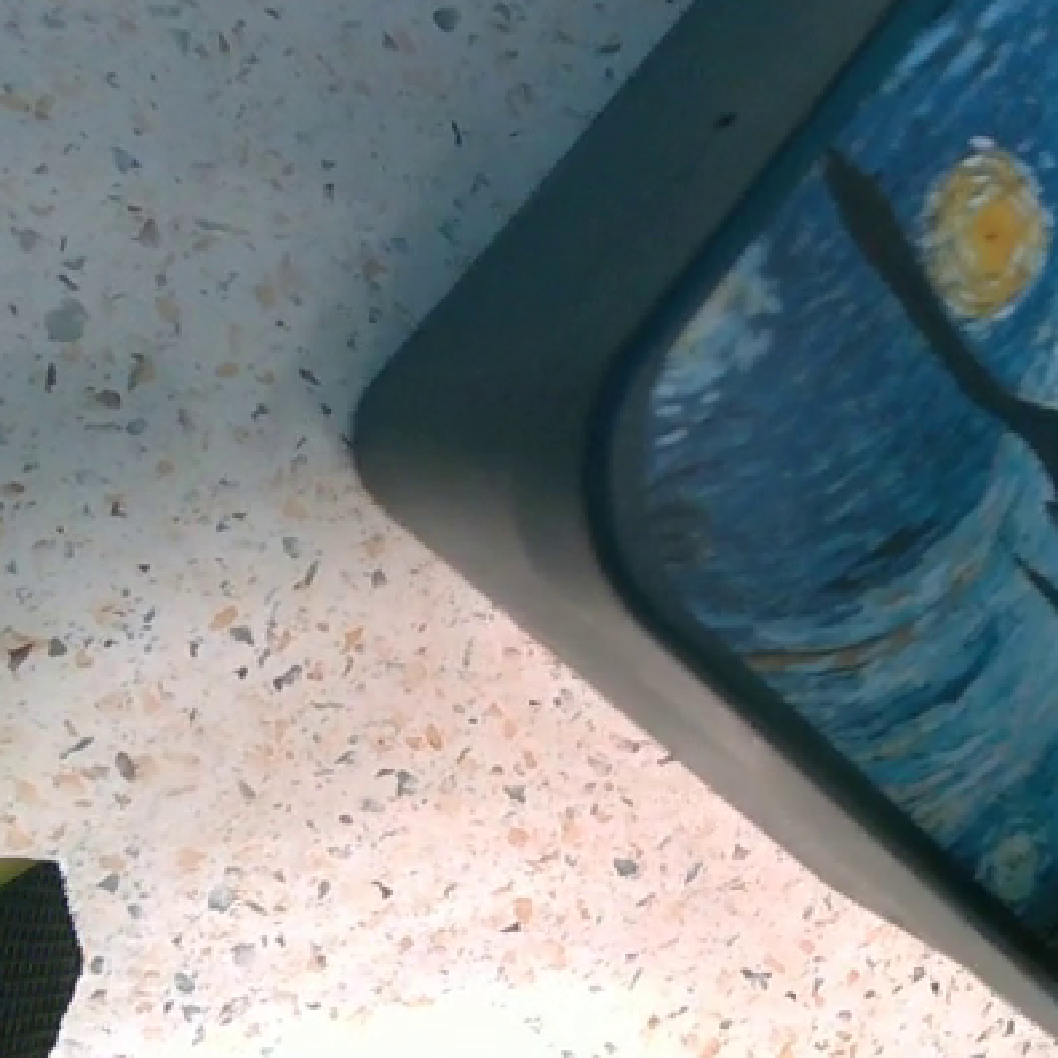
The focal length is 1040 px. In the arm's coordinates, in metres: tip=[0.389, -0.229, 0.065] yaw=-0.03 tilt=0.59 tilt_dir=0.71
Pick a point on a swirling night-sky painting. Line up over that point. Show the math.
Swirling night-sky painting: at (1016, 442)
Spot straight below the gripper: (380, 755)
Error right in the picture ~ 0.032 m
Error up in the picture ~ 0.043 m
Picture right, in the arm's axes = (cos(yaw), sin(yaw)) = (cos(-0.03), sin(-0.03)) = (1.000, -0.030)
Picture up, in the arm's axes = (-sin(yaw), cos(yaw)) = (0.030, 1.000)
Move = error right * picture right + error up * picture up = 0.032 * (1.000, -0.030) + 0.043 * (0.030, 1.000) = (0.033, 0.042) m
Goal = tip + move = (0.389, -0.229) + (0.033, 0.042) = (0.422, -0.187) m
Distance to move = sqrt(0.033**2 + 0.042**2) = 0.053 m
Lined up before moving (within 0.02 m)? 0.053 >= 0.02, so no
